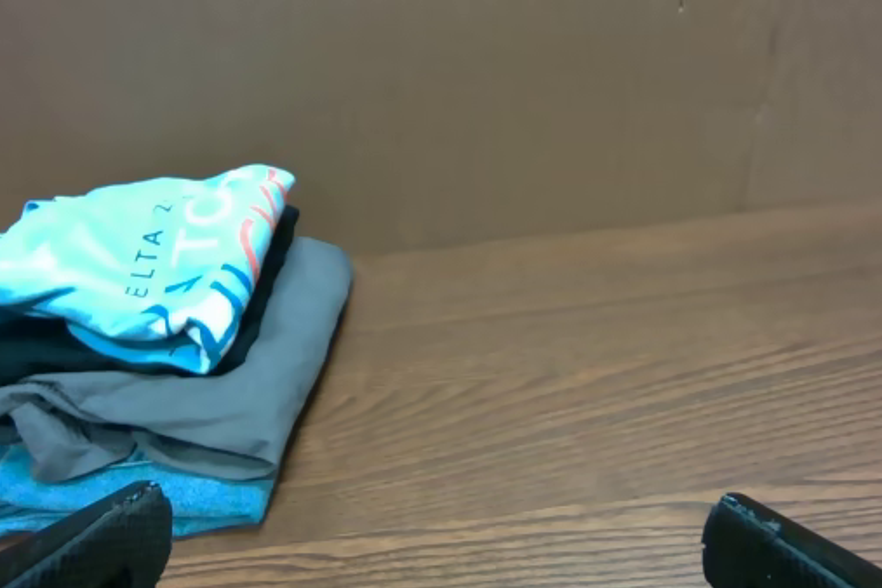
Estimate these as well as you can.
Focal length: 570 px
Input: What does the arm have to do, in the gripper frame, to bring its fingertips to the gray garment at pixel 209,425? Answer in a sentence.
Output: Move the gripper 0.128 m to the left, 0.119 m down and 0.180 m forward.
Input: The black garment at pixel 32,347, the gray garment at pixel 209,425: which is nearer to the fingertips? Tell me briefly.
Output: I'd say the gray garment.
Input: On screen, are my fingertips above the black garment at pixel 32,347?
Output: No.
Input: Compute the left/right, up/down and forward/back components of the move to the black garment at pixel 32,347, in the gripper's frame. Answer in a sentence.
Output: The gripper should go 0.233 m to the left, 0.085 m down and 0.207 m forward.
